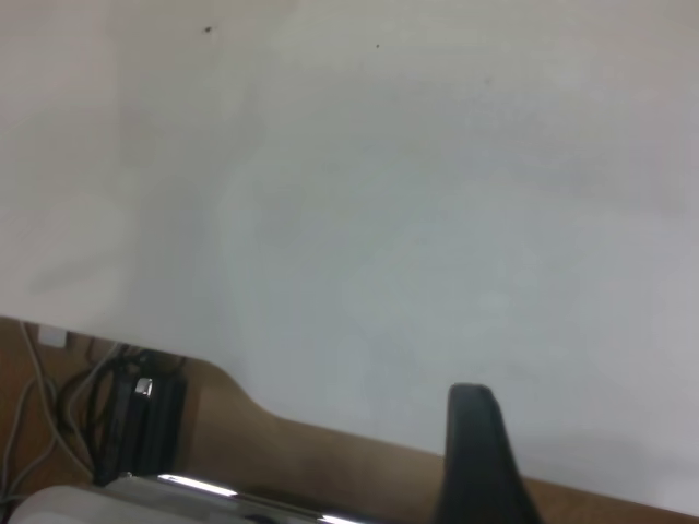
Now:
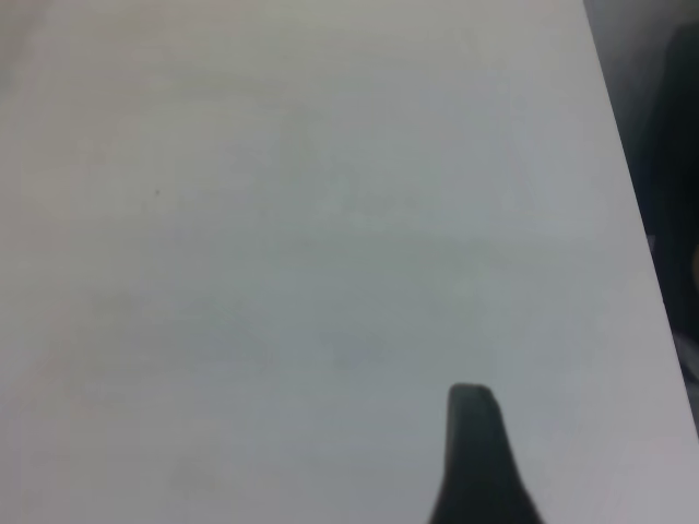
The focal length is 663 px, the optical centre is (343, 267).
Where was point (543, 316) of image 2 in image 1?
out of view
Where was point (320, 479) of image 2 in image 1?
[517, 384]
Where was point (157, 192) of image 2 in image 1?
[377, 49]
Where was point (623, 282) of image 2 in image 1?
out of view
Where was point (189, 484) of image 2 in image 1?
[389, 364]
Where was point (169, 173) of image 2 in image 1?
[391, 25]
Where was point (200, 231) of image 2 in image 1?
[418, 100]
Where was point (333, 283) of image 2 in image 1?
[559, 174]
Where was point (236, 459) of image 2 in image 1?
[435, 348]
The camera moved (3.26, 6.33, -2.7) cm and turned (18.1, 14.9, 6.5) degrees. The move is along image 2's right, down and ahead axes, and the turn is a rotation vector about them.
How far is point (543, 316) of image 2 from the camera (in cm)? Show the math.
Same point in image 1: out of view, so can't triangulate
Depth ~ 49.1 cm
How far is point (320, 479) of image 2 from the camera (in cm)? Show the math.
Same point in image 1: (517, 384)
Lens distortion: small
With the camera's turn undone = (517, 384) rotated by (-18.1, -14.9, -6.5) degrees = (374, 599)
Shift in y = 599 - 479 = 120 px
Pixels from centre = 599 - 267 = 332 px
Depth = (focal length * move down - pixels from centre * move ahead) / shift = (663 * 6.33 - 332 * (-2.7)) / 120 = (4196.79 - (-896.4)) / 120 = 5093.19 / 120 = 42.4 cm
